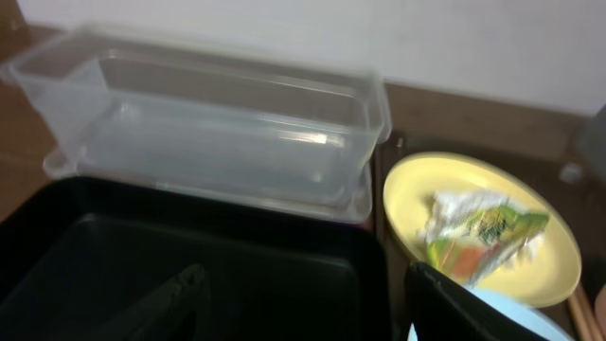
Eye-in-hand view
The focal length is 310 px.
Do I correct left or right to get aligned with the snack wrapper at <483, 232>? Right
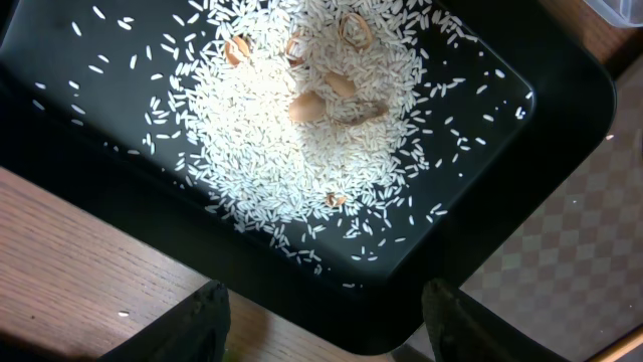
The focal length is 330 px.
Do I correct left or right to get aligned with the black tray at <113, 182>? Left
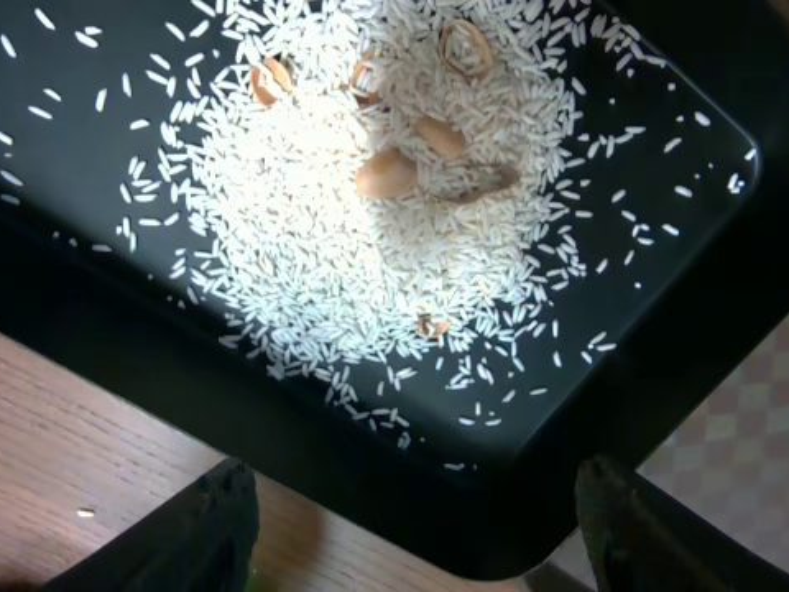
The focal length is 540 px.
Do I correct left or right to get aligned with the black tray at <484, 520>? Right
